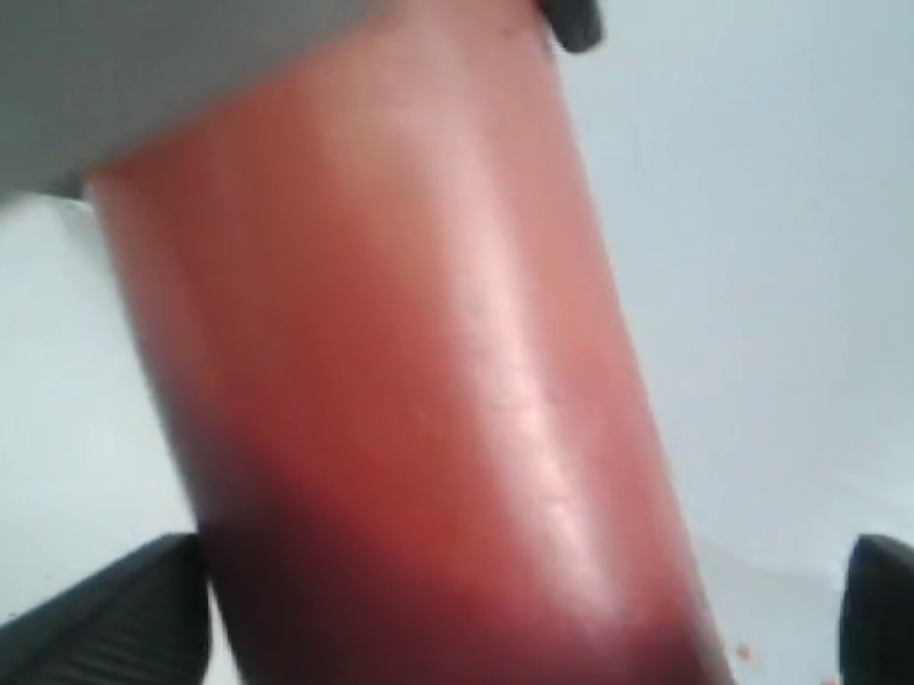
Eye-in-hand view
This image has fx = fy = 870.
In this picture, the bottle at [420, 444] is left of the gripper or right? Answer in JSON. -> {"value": "left"}
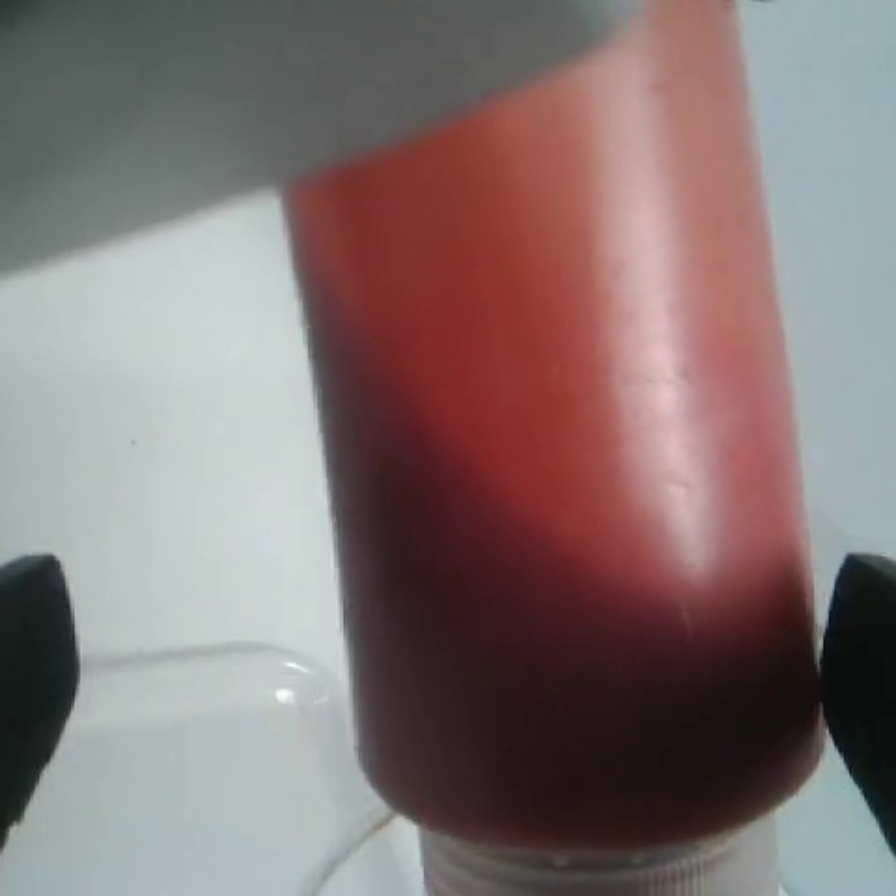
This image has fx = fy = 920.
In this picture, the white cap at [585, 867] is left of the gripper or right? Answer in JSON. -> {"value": "right"}
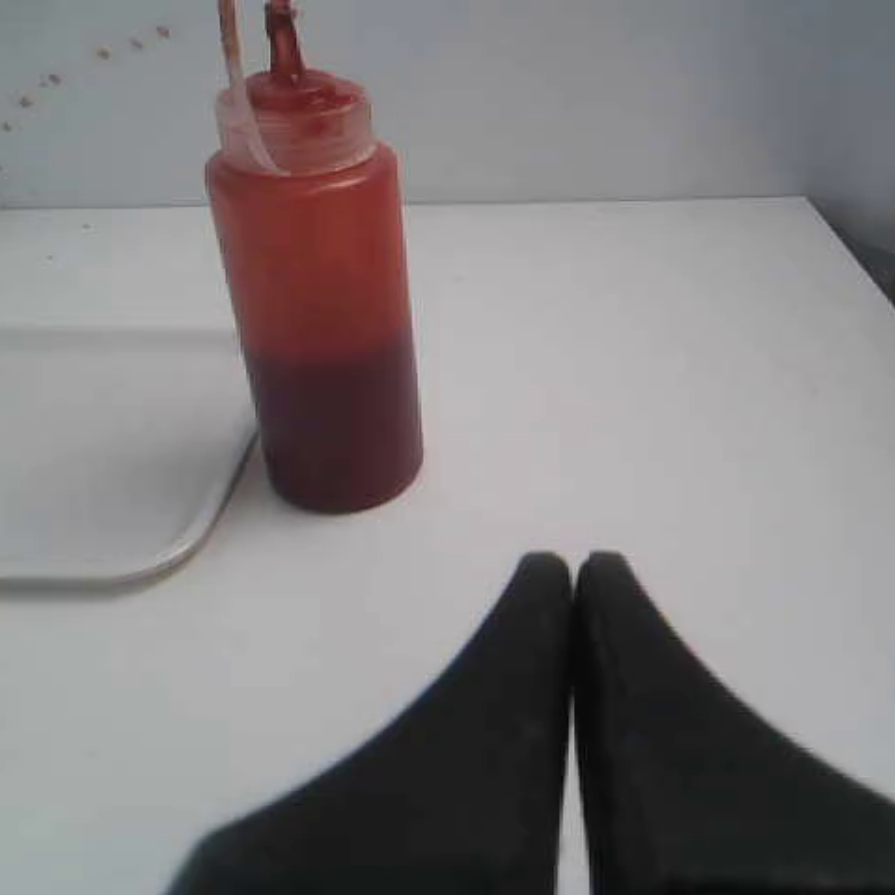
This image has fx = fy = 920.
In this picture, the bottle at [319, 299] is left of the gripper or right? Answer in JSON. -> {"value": "left"}
